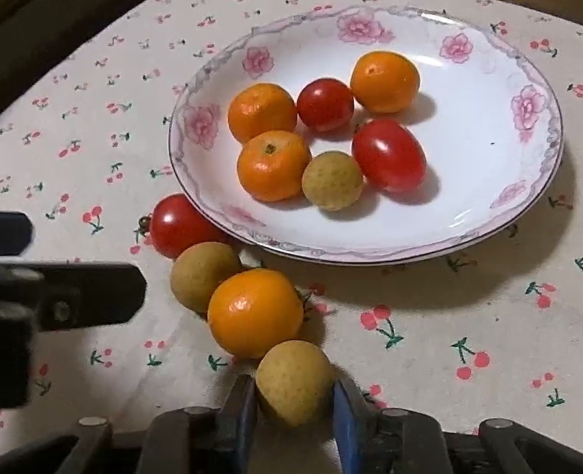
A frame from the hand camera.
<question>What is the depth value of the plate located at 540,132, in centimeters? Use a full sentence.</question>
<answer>The plate located at 540,132 has a depth from the camera of 19.5 centimeters.</answer>
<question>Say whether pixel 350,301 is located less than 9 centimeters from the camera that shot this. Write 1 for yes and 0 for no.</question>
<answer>0</answer>
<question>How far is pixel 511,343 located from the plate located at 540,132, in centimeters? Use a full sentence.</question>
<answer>The real-world distance between pixel 511,343 and the plate located at 540,132 is approximately 9.7 centimeters.</answer>
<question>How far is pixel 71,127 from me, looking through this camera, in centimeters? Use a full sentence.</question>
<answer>Seen from the camera, pixel 71,127 lies at a depth of 29.7 centimeters.</answer>
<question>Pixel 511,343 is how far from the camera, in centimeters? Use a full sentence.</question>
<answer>The distance from the camera to pixel 511,343 is 17.1 centimeters.</answer>
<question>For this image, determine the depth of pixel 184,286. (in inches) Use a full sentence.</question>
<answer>The range from the camera to pixel 184,286 is 7.4 inches.</answer>
